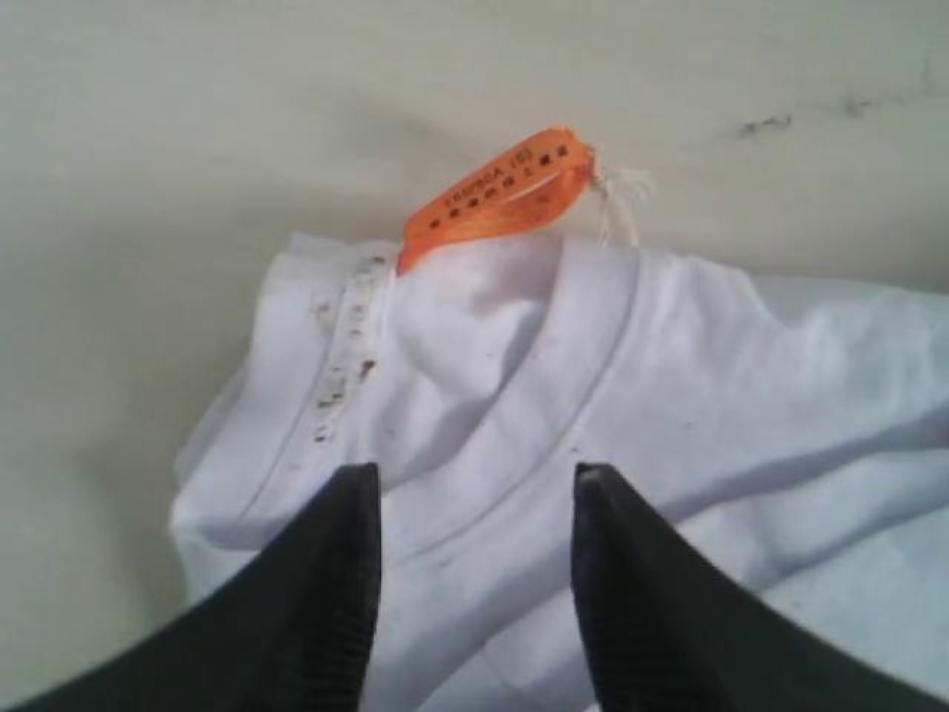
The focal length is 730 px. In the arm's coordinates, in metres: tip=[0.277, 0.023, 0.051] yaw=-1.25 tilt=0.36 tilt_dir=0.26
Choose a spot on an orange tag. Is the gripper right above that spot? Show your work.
Orange tag: at (496, 192)
Where the gripper would land: (475, 471)
Gap right in the image ≈ 0.004 m
Gap up in the image ≈ 0.059 m
Image right, in the arm's axes = (cos(yaw), sin(yaw)) = (cos(-1.25), sin(-1.25)) = (0.315, -0.949)
Image up, in the arm's axes = (-sin(yaw), cos(yaw)) = (0.949, 0.315)
Move = gap right × image right + gap up × image up = 0.004 × (0.315, -0.949) + 0.059 × (0.949, 0.315) = (0.057, 0.015) m
Target = tip + move = (0.277, 0.023) + (0.057, 0.015) = (0.334, 0.038) m
Distance to move = √(0.057² + 0.015²) = 0.059 m
Lined up (within 0.02 m)? 0.059 ≥ 0.02, so no
